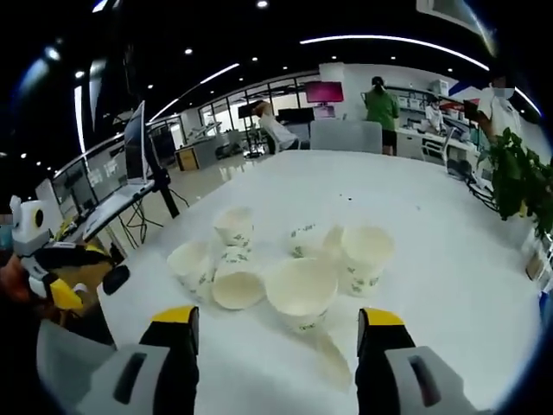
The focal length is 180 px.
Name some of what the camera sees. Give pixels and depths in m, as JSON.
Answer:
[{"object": "paper cups", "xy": [300, 294], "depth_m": 0.170}]

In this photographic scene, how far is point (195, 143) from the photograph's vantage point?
4201mm

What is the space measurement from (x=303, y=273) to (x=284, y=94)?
5.372m

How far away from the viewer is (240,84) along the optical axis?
4326mm

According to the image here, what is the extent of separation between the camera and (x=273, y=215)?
456mm

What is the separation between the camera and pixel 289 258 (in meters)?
0.322

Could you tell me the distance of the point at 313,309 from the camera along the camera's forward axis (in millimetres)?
154

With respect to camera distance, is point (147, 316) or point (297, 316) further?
point (147, 316)

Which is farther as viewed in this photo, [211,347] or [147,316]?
[147,316]

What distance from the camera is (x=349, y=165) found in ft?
2.320

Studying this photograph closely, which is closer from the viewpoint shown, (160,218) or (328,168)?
(328,168)

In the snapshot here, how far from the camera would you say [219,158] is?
4796 mm

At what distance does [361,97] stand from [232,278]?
461.0 cm

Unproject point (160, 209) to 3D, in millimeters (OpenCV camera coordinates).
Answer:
(-2003, -194, 2615)

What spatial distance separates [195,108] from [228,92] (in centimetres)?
142.5

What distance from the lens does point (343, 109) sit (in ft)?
11.373

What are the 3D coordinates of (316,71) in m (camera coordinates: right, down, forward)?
(0.999, -3.853, 3.391)

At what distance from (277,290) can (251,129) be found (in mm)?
4989
